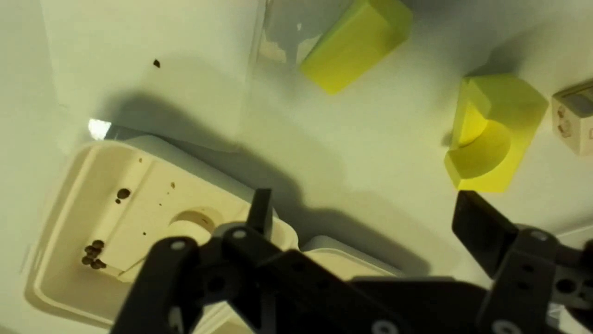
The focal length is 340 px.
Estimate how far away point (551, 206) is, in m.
0.274
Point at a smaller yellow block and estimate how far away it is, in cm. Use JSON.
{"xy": [354, 46], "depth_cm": 18.0}
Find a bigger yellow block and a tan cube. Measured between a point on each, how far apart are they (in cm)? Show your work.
Bigger yellow block: at (500, 132), depth: about 19.3 cm
Tan cube: at (572, 122), depth: about 20.0 cm
Offset in the image plane: about 4.7 cm
Depth offset = 20.0 - 19.3 = 0.7 cm
Total distance = sqrt(offset in the image plane^2 + depth offset^2) = sqrt(4.7^2 + 0.7^2) = 4.8 cm
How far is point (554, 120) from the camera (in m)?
0.221
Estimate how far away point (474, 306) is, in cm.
8.6
